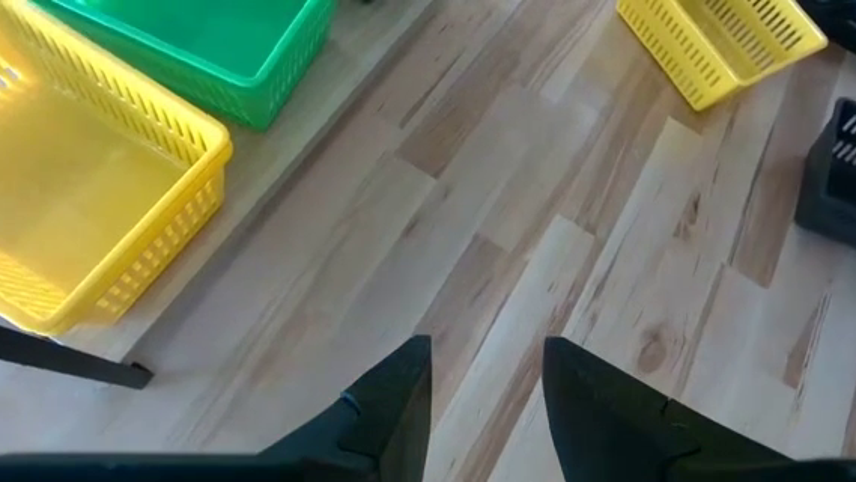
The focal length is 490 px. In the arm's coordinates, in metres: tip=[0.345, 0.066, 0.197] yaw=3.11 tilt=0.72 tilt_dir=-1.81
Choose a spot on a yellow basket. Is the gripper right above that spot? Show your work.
Yellow basket: at (98, 157)
Where the gripper would land: (410, 422)
Gap right in the picture ≈ -0.181 m
Gap up in the picture ≈ 0.134 m
Picture right, in the arm's axes = (cos(yaw), sin(yaw)) = (cos(3.11), sin(3.11)) = (-1.000, 0.032)
Picture up, in the arm's axes = (-sin(yaw), cos(yaw)) = (-0.032, -1.000)
Move = gap right × picture right + gap up × picture up = -0.181 × (-1.000, 0.032) + 0.134 × (-0.032, -1.000) = (0.177, -0.140) m
Goal = tip + move = (0.345, 0.066) + (0.177, -0.140) = (0.522, -0.074) m
Length of the move = √(0.177² + (-0.140)²) = 0.226 m
Lined up (within 0.02 m)? 0.226 ≥ 0.02, so no
